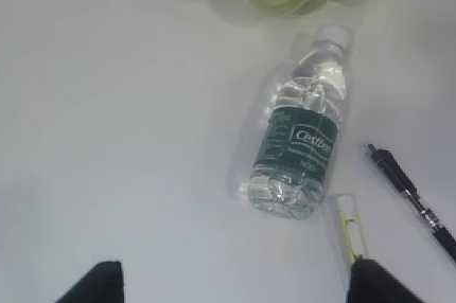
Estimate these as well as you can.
1. narrower than 2.5 cm, the bottle at (x=292, y=164)? Reply YES or NO.
NO
2. Give an estimate of the overall length of the bottle at (x=292, y=164). [cm]
17.8 cm
3. Now find how far the bottle at (x=292, y=164) is from the black pen at (x=381, y=157). [cm]
10.0 cm
4. How far off is the black pen at (x=381, y=157) from whoever took this picture? [cm]
47.0 cm
